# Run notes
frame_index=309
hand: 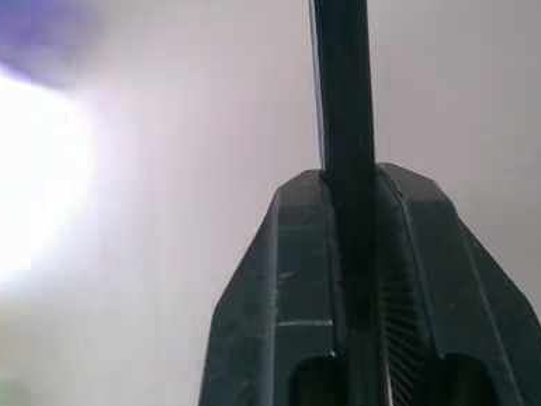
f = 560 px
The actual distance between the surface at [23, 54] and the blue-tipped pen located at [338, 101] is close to 31 centimeters.
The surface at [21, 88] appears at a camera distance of 33 centimeters.
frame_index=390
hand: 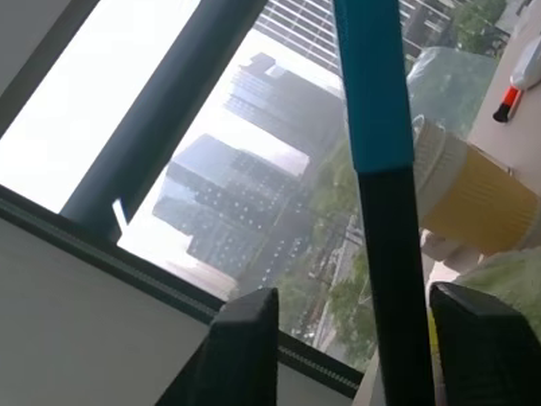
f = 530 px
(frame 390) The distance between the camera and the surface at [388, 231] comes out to 9 centimeters.
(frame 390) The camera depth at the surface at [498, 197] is 35 centimeters.
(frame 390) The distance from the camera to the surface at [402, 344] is 9 centimeters.
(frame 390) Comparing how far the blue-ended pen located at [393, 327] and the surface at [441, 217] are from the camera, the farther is the surface at [441, 217].
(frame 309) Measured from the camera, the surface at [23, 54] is 34 centimeters away.
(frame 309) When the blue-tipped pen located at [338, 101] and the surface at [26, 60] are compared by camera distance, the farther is the surface at [26, 60].
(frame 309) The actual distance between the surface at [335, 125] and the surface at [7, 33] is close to 32 centimeters.
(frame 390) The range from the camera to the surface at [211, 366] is 7 centimeters.
